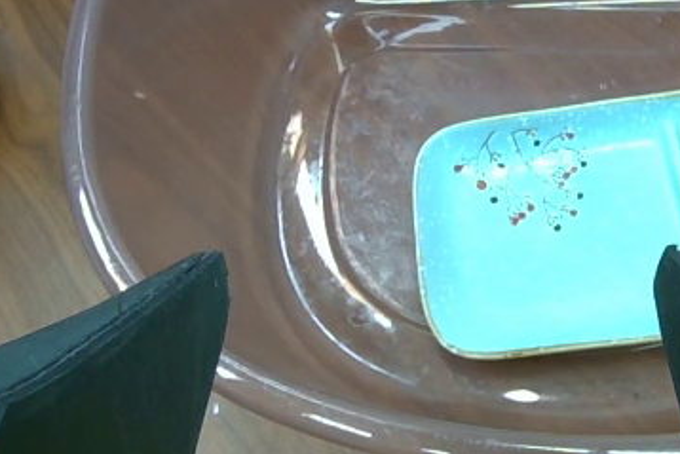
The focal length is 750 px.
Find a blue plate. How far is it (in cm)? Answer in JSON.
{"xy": [551, 211], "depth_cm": 41.2}
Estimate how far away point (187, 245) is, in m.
0.433
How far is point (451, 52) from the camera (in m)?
0.477
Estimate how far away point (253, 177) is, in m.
0.450
